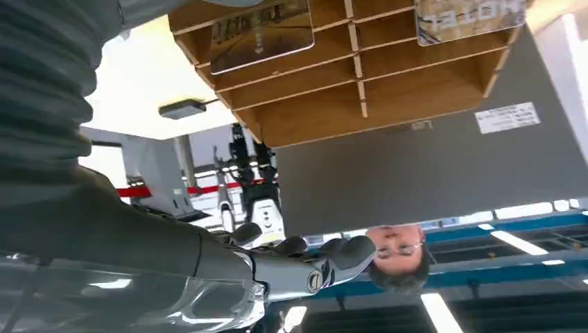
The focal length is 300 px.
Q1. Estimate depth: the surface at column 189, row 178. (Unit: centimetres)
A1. 207.1 cm.

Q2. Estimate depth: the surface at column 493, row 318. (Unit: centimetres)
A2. 298.5 cm.

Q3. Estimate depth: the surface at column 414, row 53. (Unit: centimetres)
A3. 20.9 cm.

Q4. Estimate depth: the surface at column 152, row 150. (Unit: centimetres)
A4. 153.1 cm.

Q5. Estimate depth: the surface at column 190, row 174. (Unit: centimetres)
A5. 209.1 cm.

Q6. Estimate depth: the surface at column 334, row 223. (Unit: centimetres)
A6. 37.8 cm.

